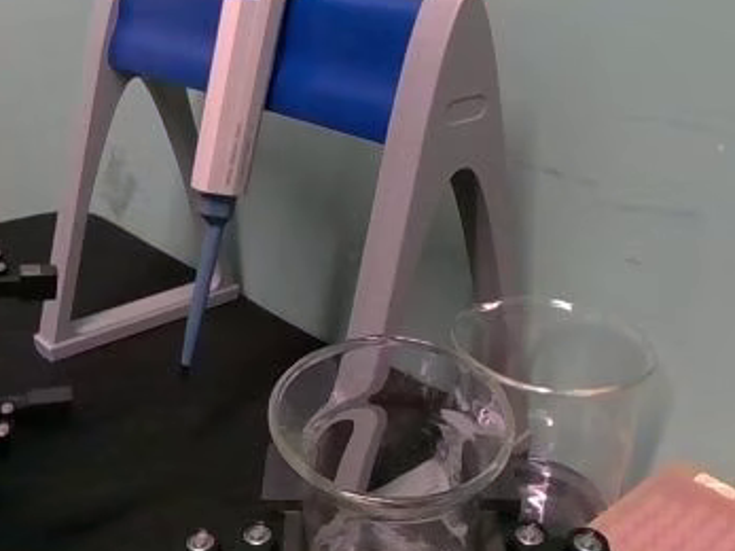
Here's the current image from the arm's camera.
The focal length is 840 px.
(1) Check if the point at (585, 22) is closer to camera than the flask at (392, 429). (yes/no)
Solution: no
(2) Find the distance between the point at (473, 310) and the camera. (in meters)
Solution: around 0.427 m
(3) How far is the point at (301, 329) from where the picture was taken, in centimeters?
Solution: around 64.3 cm
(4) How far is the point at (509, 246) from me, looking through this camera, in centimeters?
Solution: around 43.5 cm
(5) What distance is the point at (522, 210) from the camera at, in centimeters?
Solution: around 46.8 cm
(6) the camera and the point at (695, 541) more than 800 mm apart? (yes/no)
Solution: no
